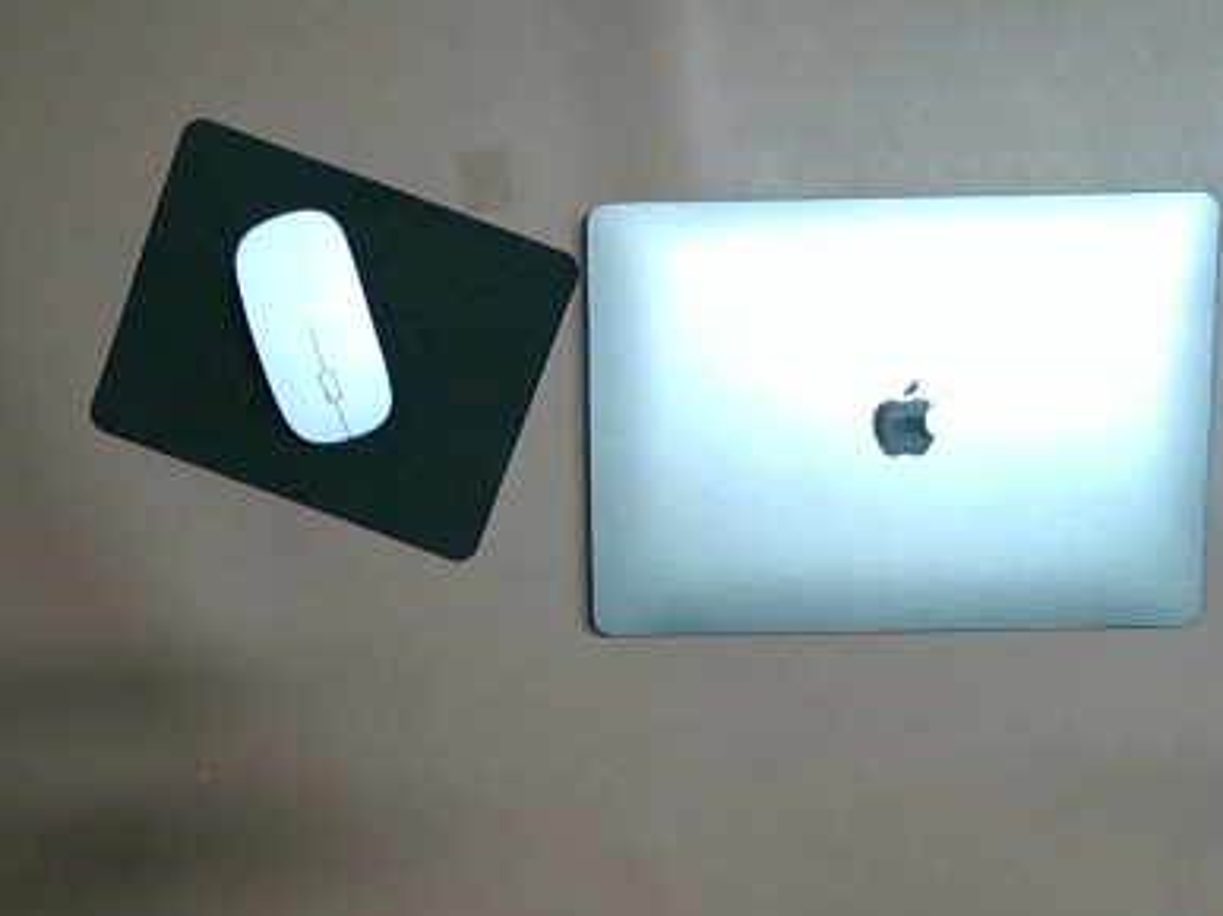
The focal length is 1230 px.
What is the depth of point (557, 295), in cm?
60.2
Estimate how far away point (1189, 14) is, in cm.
57.7
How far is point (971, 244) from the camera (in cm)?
58.7
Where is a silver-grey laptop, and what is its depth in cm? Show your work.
Pixel: (883, 412)
Endpoints: (589, 420), (1208, 408)
Apparent span = √((1208 − 589)² + (420 − 408)²) = 619 px
True span ≈ 30.2 cm
Depth = focal length × true span ÷ apparent span = 1230 × 30.2 ÷ 619 = 60.0 cm
